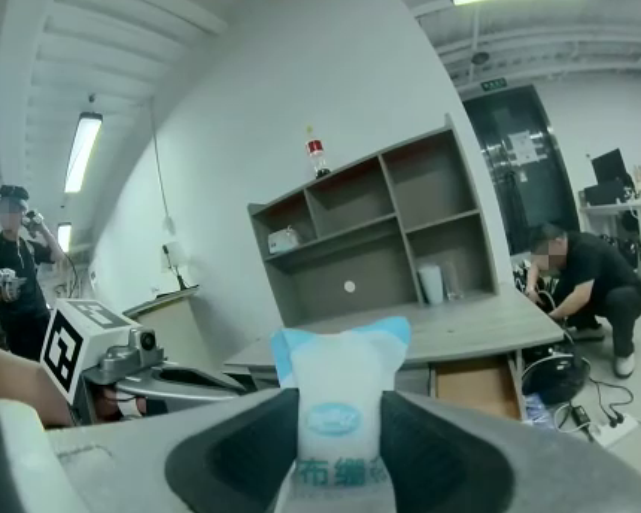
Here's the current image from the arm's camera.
Measured from the camera, the spot at pixel (164, 381) is 15.4cm away.
The spot at pixel (148, 269) lies at roughly 192.6cm from the camera.
From the lens, the spot at pixel (224, 87) is about 121.4cm away.
Taking depth into account, the spot at pixel (224, 87) and the spot at pixel (312, 117) are 75.2cm apart.
Along the camera's viewing axis, the spot at pixel (529, 413) is 50.0cm out.
